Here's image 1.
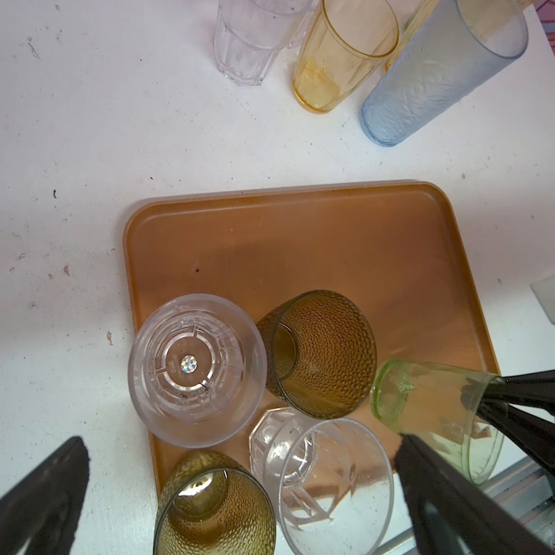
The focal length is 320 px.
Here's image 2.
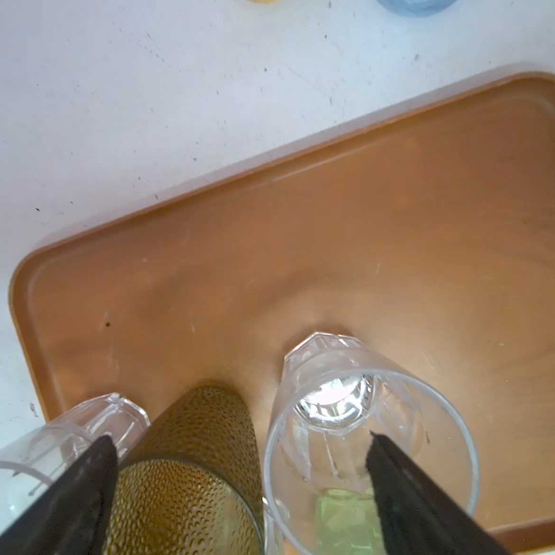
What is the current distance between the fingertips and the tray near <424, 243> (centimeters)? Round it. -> That's about 17 centimetres.
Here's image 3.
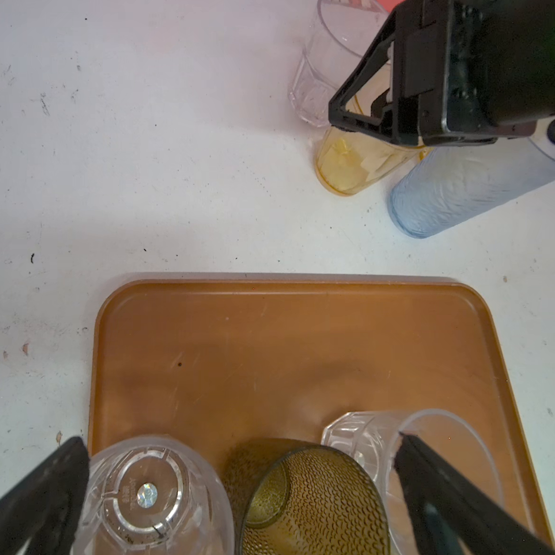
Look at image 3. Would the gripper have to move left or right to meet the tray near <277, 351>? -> Right, as far as I can tell.
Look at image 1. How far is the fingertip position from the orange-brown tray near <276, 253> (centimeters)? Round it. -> My estimate: 24 centimetres.
